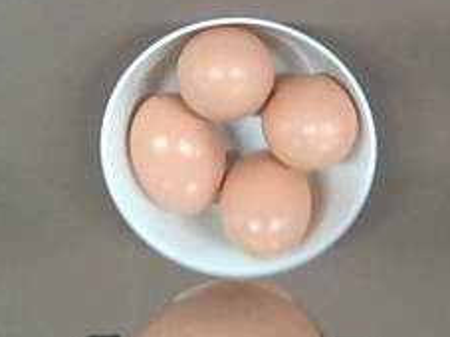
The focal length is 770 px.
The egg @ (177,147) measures 0.05 m across.
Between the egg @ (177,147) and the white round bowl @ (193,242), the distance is 0.05 m.
